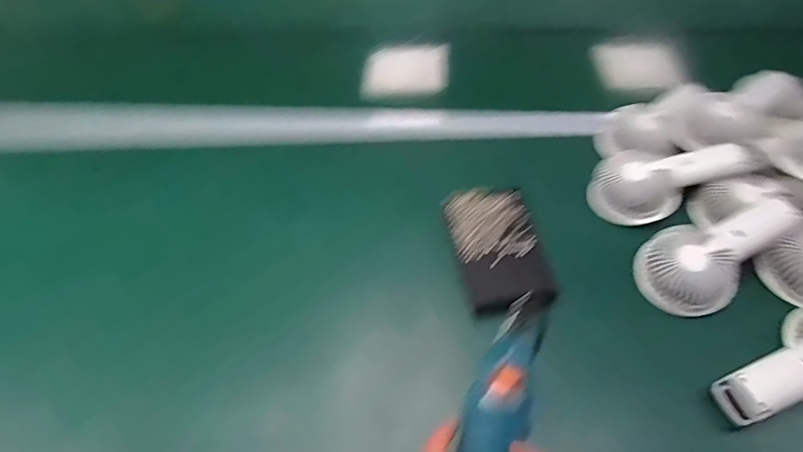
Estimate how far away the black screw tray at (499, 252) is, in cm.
55.6
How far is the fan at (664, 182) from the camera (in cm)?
58.7
